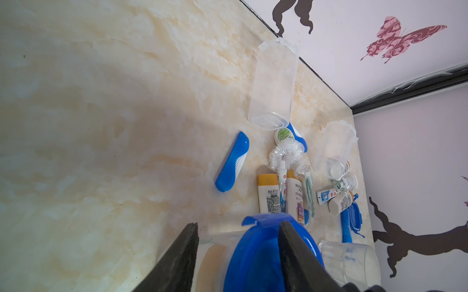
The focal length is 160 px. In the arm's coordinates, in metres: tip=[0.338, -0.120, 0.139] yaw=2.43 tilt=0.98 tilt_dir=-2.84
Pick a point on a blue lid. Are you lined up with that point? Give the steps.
Blue lid: pixel (253, 258)
Where the gripper would land if lowered straight down: (236, 232)
Gap right in the image ~ 0.001 m
Gap up in the image ~ -0.010 m
Image right, in the arm's axes = (cos(yaw), sin(yaw)) = (cos(2.43), sin(2.43)) = (-0.757, 0.653)
Image up, in the arm's axes = (-sin(yaw), cos(yaw)) = (-0.653, -0.757)
Move = gap right * image right + gap up * image up = 0.001 * (-0.757, 0.653) + (-0.010) * (-0.653, -0.757) = (0.006, 0.008) m
Goal = tip + move = (0.338, -0.120) + (0.006, 0.008) = (0.344, -0.112) m
Length of the move = sqrt(0.006**2 + 0.008**2) = 0.010 m
Lined up (within 0.02 m)? 0.010 < 0.02, so yes
